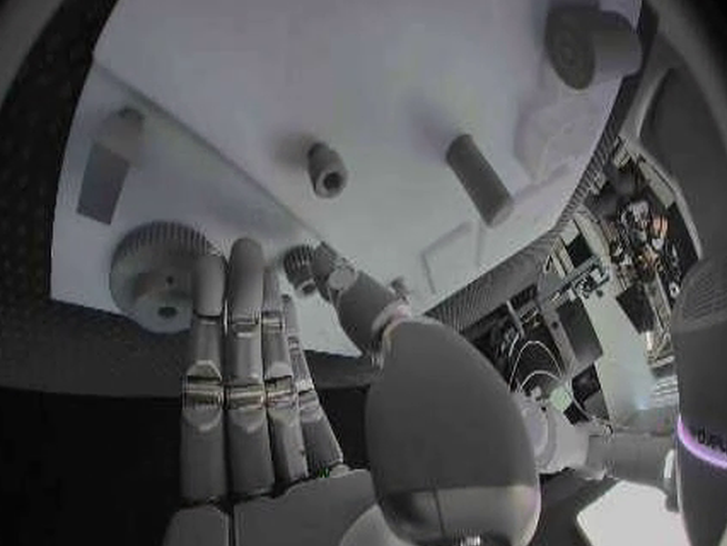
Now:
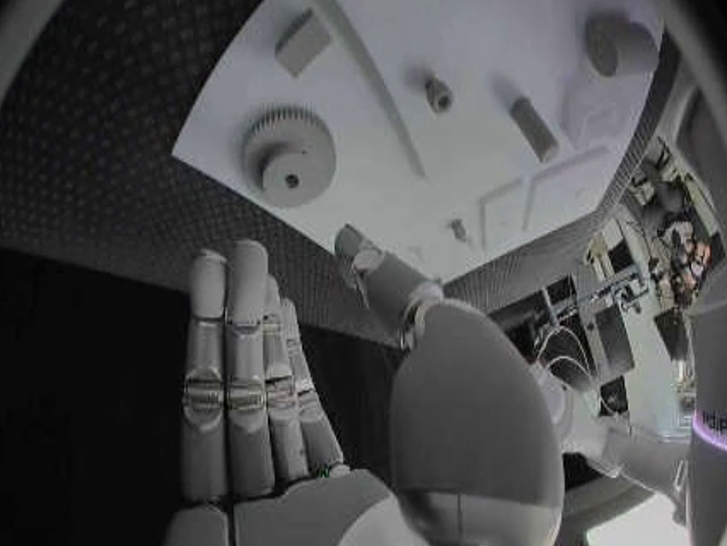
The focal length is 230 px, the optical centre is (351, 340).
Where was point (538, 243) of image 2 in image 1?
[494, 270]
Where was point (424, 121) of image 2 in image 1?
[315, 205]
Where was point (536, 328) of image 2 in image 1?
[501, 333]
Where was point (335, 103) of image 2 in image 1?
[197, 206]
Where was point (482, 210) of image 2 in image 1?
[425, 263]
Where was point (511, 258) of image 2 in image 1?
[465, 291]
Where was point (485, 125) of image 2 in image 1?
[411, 180]
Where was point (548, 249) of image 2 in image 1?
[505, 272]
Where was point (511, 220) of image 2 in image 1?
[460, 263]
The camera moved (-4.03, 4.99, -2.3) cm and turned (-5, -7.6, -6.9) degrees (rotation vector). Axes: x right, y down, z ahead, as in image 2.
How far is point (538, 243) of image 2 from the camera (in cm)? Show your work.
Match in image 1: (494, 270)
Lens distortion: too large to triangulate
Estimated depth: about 31.1 cm
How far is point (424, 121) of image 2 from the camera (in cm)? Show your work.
Match in image 1: (315, 205)
Lens distortion: too large to triangulate
Estimated depth: about 11.3 cm
